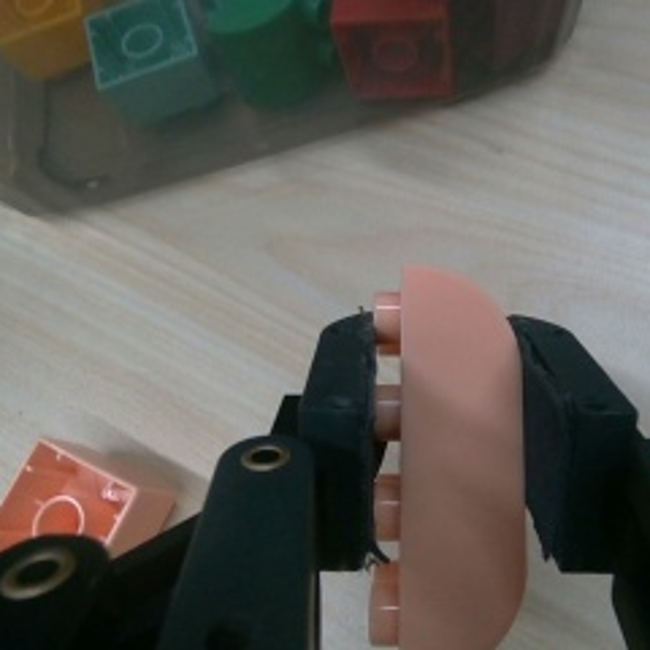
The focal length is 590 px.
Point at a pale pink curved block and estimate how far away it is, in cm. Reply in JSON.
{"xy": [461, 572], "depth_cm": 8.2}
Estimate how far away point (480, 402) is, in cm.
8.9
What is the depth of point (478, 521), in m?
0.084
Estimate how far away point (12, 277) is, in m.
0.189
